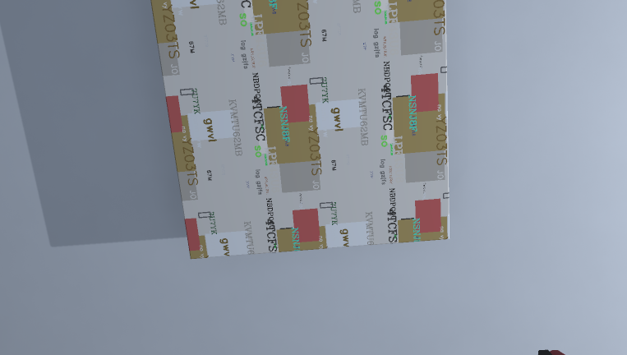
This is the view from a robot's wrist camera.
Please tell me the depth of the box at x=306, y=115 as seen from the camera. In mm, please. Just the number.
349

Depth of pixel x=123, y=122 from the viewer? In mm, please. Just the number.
397

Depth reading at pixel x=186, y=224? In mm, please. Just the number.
367

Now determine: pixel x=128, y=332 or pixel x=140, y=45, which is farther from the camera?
pixel x=128, y=332

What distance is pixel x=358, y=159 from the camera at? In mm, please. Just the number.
356

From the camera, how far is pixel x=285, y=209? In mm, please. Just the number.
365

